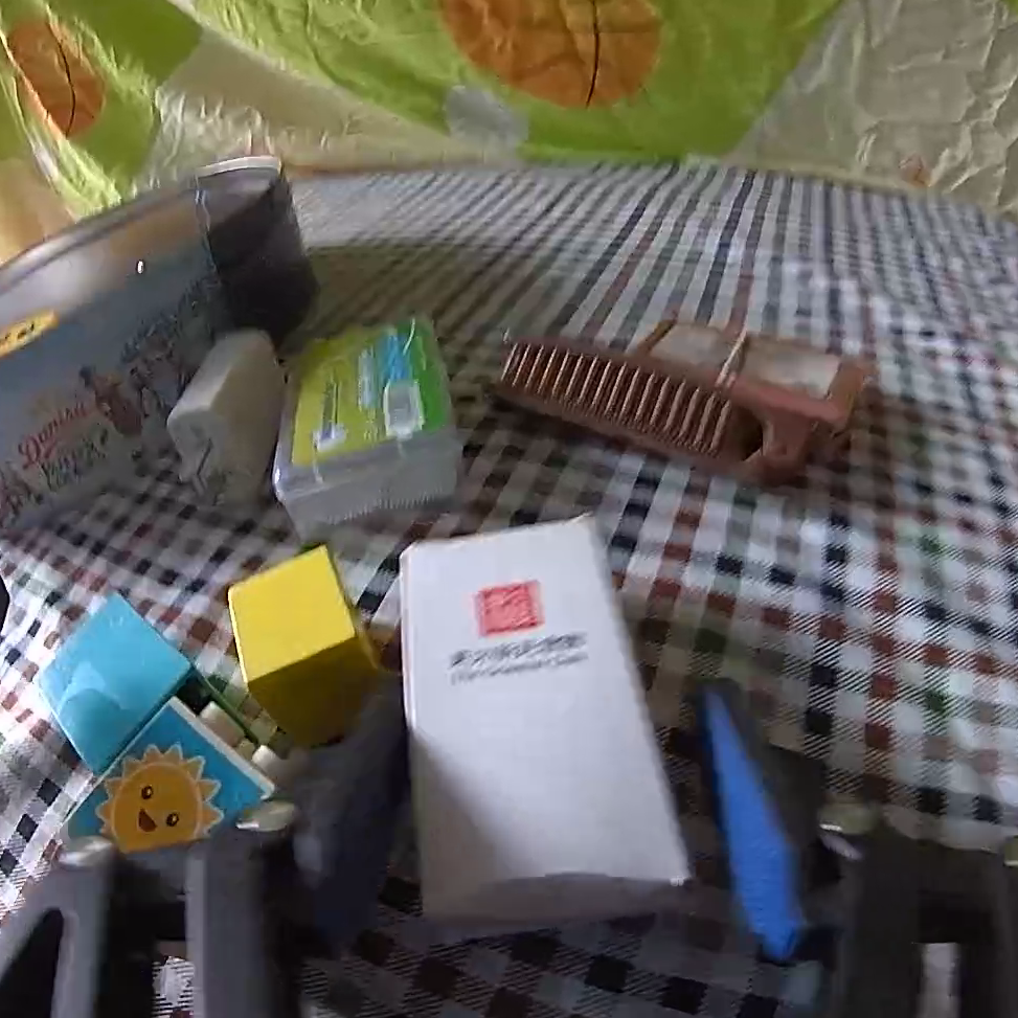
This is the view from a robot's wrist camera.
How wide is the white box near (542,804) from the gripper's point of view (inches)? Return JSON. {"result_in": 1.5}
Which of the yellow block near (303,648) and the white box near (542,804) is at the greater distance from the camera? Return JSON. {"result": "yellow block"}
